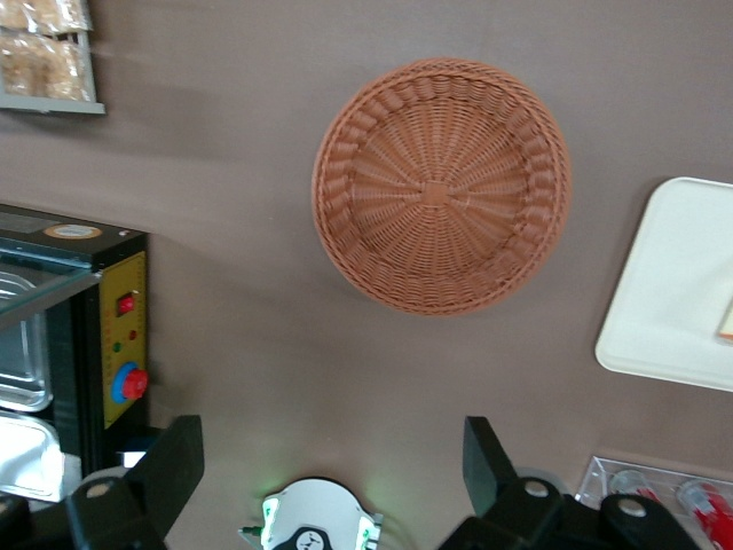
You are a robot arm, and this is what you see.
The distance from the camera to the surface at x=473, y=519 is 8.7 centimeters.
Between the surface at x=176, y=374 and the surface at x=108, y=245, the one closer to the camera is the surface at x=108, y=245.
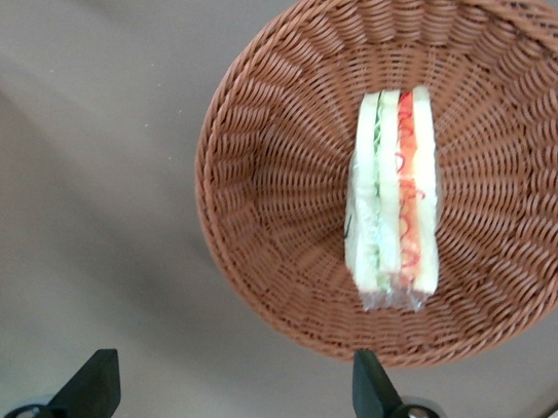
The distance from the camera to the surface at x=545, y=348 is 35.6 centimeters.
Between the surface at x=327, y=249 and the surface at x=537, y=101, the one closer to the camera is the surface at x=537, y=101.
